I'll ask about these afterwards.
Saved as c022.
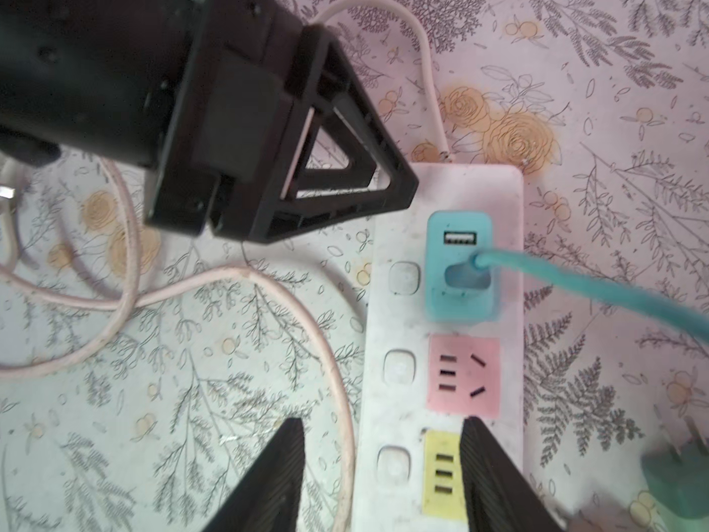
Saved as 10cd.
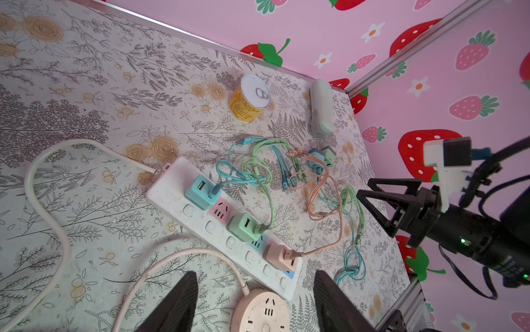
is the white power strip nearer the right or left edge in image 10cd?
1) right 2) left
2
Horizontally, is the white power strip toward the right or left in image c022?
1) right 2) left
1
